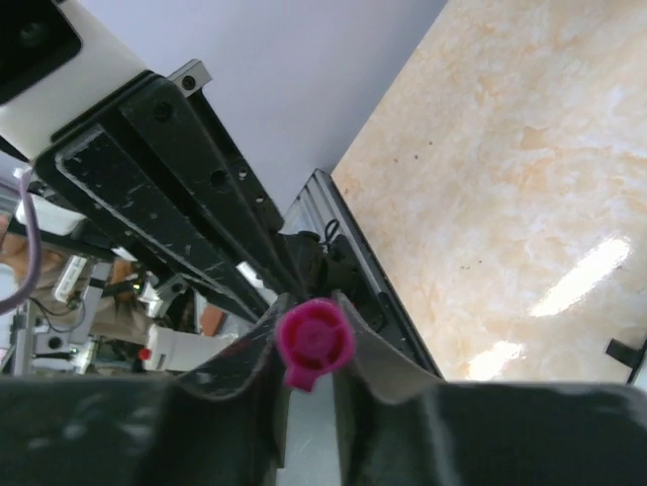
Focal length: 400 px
Measured from the camera, the closer of the surface at column 143, row 175 and the surface at column 617, row 84 is the surface at column 143, row 175.
In the comparison between the surface at column 299, row 180 and the surface at column 160, row 240, the closer to the camera is the surface at column 160, row 240.
From the camera's viewpoint, the farther of the surface at column 49, row 319 and the surface at column 180, row 142 is the surface at column 49, row 319.
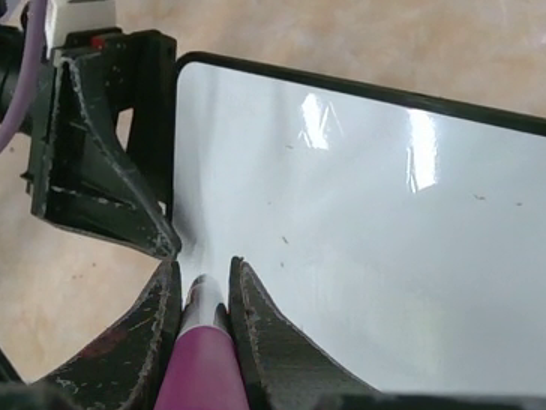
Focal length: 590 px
Measured from the camera, the closer of the surface at column 131, row 128 and the surface at column 321, row 248 is the surface at column 321, row 248.
In the comparison between the surface at column 44, row 113 and the surface at column 15, row 221, the closer to the camera is the surface at column 44, row 113.
From the camera's viewpoint, the farther of the surface at column 90, row 305 and the surface at column 321, row 125 is the surface at column 90, row 305.
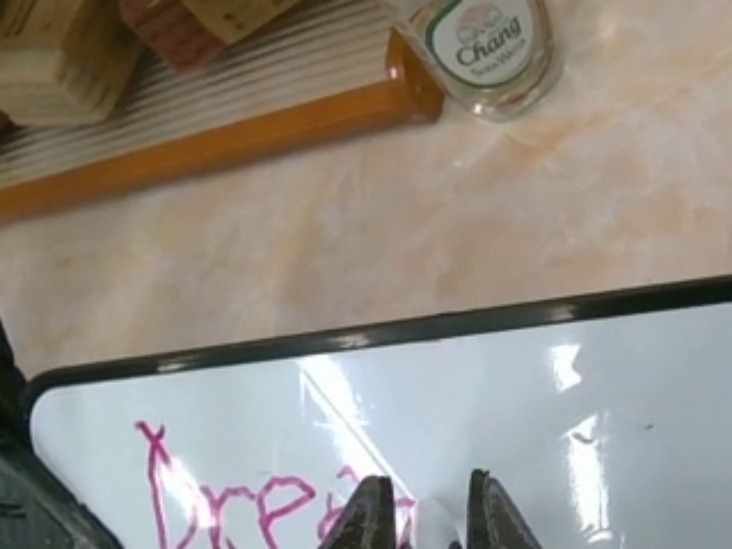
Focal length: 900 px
Measured from the camera, the closer of the surface at column 591, row 138 and the surface at column 28, row 42 is the surface at column 591, row 138.
In the comparison between the surface at column 170, row 380 and the surface at column 120, row 72, the closer to the camera is the surface at column 170, row 380.
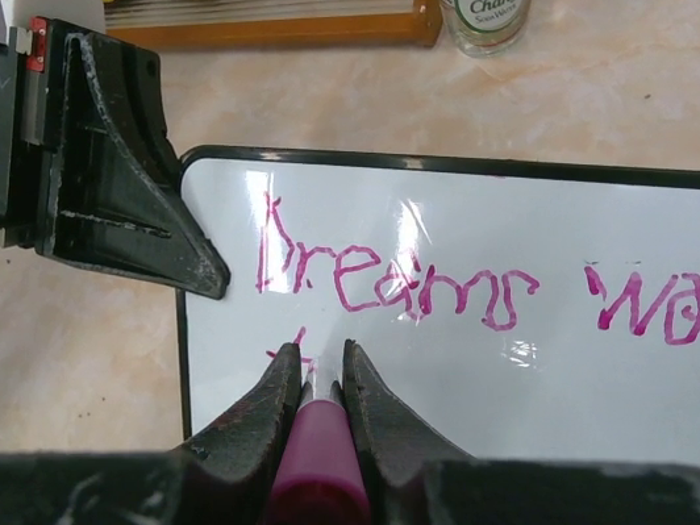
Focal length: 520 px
Measured from the camera, the closer of the surface at column 167, row 5 and the surface at column 698, row 54 is the surface at column 698, row 54.
In the comparison between the surface at column 537, row 232 and the surface at column 91, row 96, the closer to the camera is the surface at column 537, row 232.
